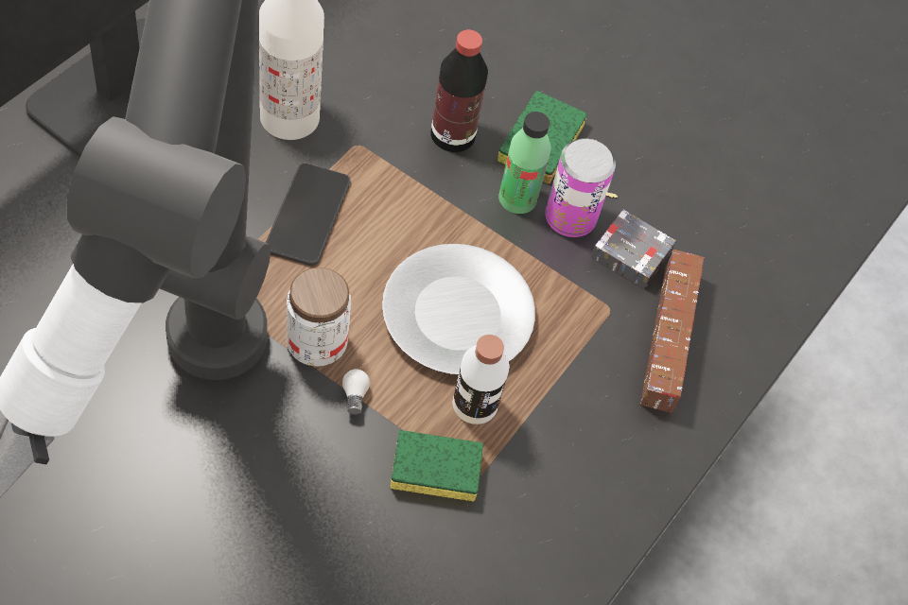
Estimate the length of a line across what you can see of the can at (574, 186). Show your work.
Real size ≈ 6.3 cm
Edges: (554, 179), (604, 196)
Size in pixels = √((604 - 554)² + (196 - 179)²) = 53 px
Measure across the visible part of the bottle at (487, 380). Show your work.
Real size ≈ 5.0 cm
Edges: (459, 372), (504, 385)
Size in pixels = √((504 - 459)² + (385 - 372)²) = 47 px
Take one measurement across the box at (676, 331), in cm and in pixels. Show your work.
Real size ≈ 4.2 cm
Edges: (655, 328), (690, 334)
Size in pixels = √((690 - 655)² + (334 - 328)²) = 36 px
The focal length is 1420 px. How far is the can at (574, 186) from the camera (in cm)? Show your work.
Distance from the camera = focal length × real size / size in pixels = 1420 × 6.3 / 53 = 168.8 cm
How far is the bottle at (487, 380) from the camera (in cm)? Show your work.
Distance from the camera = focal length × real size / size in pixels = 1420 × 5.0 / 47 = 151.1 cm
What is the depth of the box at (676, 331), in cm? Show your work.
Distance from the camera = focal length × real size / size in pixels = 1420 × 4.2 / 36 = 165.7 cm
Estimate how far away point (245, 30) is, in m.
1.220
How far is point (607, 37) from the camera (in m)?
1.952
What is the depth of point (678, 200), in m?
1.815
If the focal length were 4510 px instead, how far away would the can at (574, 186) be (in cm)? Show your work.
Distance from the camera = focal length × real size / size in pixels = 4510 × 6.3 / 53 = 536.1 cm
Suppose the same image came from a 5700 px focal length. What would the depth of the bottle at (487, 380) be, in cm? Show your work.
Distance from the camera = focal length × real size / size in pixels = 5700 × 5.0 / 47 = 606.4 cm
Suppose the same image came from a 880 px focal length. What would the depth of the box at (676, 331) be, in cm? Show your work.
Distance from the camera = focal length × real size / size in pixels = 880 × 4.2 / 36 = 102.7 cm
